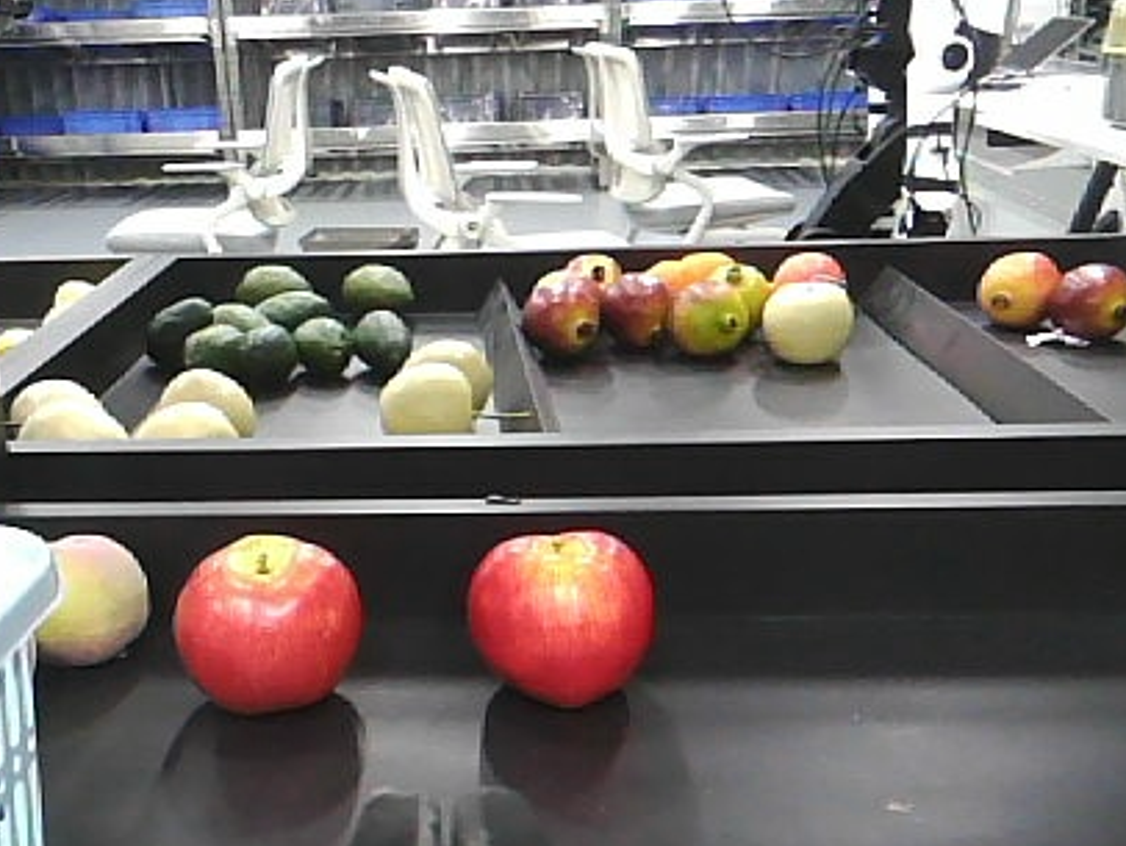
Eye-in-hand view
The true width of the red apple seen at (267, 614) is 97 mm.
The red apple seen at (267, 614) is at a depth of 693 mm.
